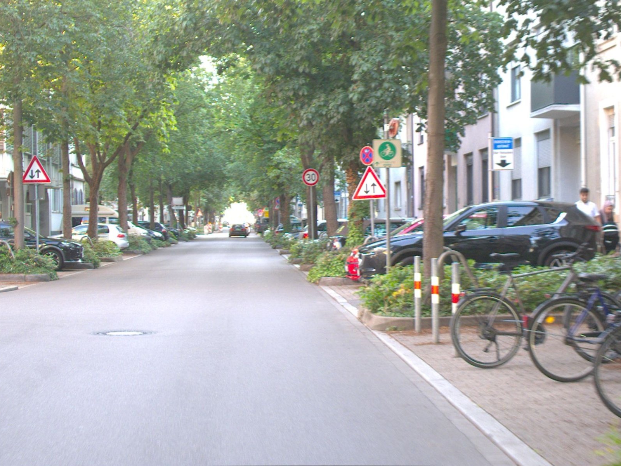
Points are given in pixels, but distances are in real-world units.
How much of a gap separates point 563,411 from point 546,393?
977mm

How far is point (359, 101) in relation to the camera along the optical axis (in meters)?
29.5

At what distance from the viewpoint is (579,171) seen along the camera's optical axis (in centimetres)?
3520

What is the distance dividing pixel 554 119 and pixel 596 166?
450cm

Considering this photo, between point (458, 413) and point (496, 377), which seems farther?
point (496, 377)

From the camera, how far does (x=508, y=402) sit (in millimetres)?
10651

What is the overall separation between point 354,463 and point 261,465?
0.58 m

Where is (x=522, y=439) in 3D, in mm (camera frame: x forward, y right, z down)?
(8967, 1428, 1381)

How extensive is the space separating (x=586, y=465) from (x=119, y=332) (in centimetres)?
975

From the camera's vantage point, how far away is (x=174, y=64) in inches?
1242

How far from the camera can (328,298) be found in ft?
79.2

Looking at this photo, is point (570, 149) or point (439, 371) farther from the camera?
point (570, 149)

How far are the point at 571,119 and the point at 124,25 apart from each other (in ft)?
38.9

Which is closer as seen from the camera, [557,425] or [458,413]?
[557,425]

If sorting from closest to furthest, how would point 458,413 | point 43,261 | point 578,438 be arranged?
point 578,438 → point 458,413 → point 43,261

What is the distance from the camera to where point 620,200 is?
3087 centimetres

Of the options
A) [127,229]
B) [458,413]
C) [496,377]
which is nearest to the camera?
[458,413]

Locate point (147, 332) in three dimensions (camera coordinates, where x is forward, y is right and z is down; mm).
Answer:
(16719, -2046, 1242)

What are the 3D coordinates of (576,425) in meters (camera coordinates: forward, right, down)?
(9.36, 1.88, 1.35)

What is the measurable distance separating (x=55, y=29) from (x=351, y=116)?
773 centimetres

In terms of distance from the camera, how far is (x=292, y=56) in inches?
1203

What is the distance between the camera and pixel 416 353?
14.4m

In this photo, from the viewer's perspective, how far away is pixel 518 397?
1089 cm
